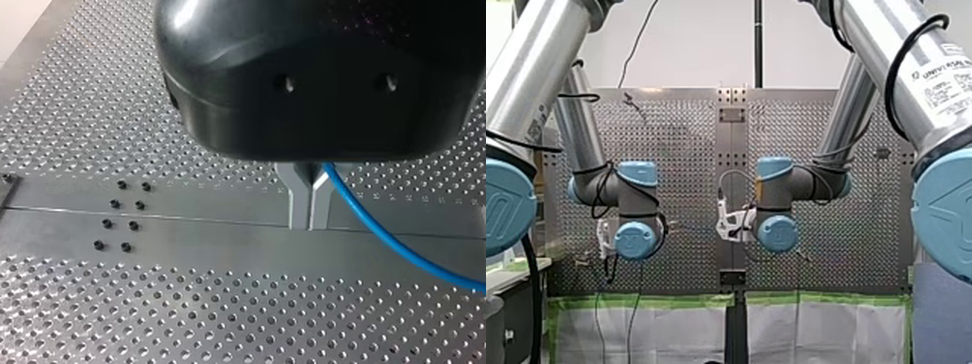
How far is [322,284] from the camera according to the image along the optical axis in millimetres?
484

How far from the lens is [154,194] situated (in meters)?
0.58

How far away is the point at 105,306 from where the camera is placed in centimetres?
47.7

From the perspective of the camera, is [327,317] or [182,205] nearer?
[327,317]

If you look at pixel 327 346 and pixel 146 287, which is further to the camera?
pixel 146 287

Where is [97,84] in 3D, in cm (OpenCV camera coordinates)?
(-22.0, -14.9, 72.8)

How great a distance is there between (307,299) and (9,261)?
1.067 ft

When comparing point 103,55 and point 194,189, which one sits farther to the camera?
point 103,55

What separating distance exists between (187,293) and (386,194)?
26.9cm

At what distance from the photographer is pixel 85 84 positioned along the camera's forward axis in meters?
0.73

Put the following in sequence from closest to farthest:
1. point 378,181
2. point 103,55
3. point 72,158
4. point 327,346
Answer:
1. point 327,346
2. point 378,181
3. point 72,158
4. point 103,55

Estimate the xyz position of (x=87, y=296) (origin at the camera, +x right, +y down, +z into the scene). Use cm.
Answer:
(-16.0, 11.8, 48.6)

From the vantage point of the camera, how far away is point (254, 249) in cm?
51.7

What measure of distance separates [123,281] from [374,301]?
0.867 ft

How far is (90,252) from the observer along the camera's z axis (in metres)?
0.52

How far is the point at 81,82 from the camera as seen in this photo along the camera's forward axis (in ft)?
2.40

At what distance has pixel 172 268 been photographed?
0.51 m

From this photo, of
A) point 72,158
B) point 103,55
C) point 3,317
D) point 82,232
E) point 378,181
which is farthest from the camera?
point 103,55

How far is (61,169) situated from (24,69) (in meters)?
0.24

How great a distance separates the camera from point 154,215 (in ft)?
1.82

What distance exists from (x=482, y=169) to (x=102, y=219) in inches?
18.98

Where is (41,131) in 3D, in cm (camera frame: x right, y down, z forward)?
(-27.4, -6.9, 65.8)

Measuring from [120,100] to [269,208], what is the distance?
29.6 cm
